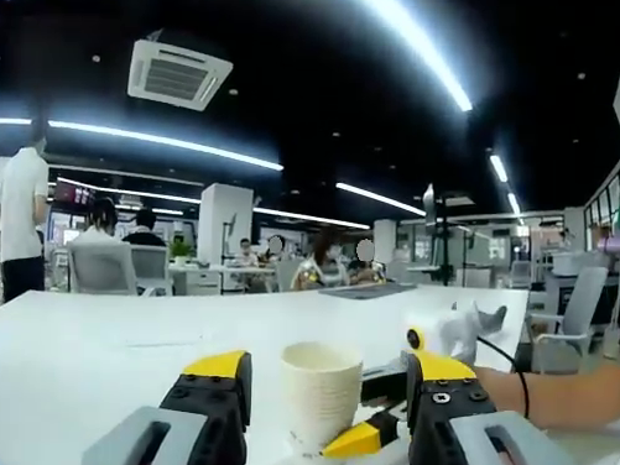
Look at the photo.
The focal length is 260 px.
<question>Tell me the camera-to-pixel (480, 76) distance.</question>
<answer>~5.9 feet</answer>
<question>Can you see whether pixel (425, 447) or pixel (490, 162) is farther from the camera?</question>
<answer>pixel (490, 162)</answer>
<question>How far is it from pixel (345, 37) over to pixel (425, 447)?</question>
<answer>~7.8 feet</answer>
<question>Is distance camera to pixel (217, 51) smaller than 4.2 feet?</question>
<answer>nope</answer>
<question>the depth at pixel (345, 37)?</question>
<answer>~5.6 feet</answer>
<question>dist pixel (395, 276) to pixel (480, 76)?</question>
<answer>~7.0 feet</answer>
